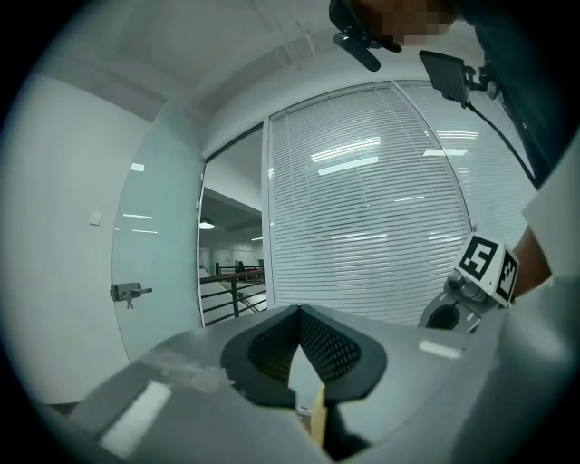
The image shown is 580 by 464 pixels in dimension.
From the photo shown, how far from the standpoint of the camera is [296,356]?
2.176 ft

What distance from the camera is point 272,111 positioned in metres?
0.929

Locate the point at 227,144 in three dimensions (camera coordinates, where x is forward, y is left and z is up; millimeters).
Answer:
(1187, 672, 929)

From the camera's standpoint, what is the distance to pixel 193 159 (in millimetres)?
1189

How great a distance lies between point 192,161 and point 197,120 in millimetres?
759

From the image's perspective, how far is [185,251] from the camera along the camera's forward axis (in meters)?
1.063

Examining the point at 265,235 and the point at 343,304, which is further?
the point at 265,235

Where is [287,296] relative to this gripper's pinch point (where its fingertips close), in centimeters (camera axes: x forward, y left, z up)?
(61.8, 3.8, -29.8)

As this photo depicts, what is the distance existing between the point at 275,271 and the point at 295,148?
31.26 inches

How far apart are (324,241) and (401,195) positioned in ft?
1.488

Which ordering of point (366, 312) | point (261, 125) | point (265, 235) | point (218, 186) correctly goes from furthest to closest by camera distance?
point (218, 186)
point (261, 125)
point (265, 235)
point (366, 312)

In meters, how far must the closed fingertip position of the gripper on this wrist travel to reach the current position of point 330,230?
0.607

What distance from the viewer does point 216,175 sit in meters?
1.743

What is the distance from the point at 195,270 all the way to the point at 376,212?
156.3 centimetres

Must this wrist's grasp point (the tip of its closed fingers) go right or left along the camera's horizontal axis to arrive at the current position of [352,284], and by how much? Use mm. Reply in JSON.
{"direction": "right", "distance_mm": 283}

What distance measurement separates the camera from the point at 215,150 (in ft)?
4.067

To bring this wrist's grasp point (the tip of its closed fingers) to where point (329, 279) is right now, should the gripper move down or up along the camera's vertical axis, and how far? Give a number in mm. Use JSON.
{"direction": "down", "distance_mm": 175}

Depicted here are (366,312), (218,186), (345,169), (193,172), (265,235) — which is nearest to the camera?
(366,312)

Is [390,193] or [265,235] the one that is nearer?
[390,193]

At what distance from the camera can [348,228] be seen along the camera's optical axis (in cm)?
65.0

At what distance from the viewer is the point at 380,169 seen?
1.991 ft

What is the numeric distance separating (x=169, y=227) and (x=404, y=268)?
61.53 inches

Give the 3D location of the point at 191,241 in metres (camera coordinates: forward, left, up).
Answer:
(1.172, 1.001, -0.071)

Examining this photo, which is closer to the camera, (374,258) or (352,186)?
(374,258)

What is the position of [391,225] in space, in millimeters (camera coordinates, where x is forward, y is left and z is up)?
(570, -471, 44)

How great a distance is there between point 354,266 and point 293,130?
977 mm

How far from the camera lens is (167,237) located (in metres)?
0.847
